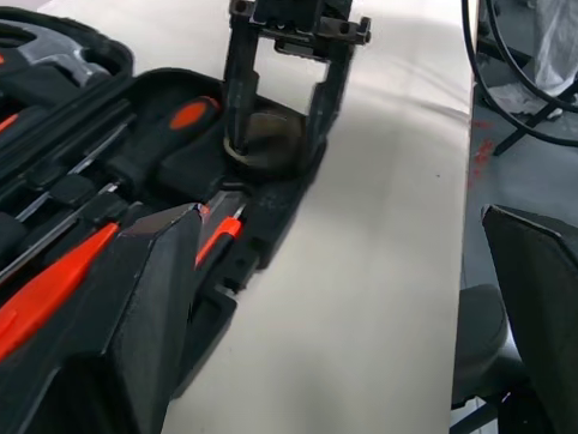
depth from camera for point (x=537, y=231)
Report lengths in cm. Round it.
Point (x=537, y=231) sits about 8 cm away.
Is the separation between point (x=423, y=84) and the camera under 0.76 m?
yep
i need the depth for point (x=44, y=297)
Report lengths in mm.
Maybe 199 mm.
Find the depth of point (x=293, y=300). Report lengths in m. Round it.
About 0.23 m.
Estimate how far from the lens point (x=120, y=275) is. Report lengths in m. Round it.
It's 0.07 m away.
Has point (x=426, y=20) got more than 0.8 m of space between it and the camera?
nope
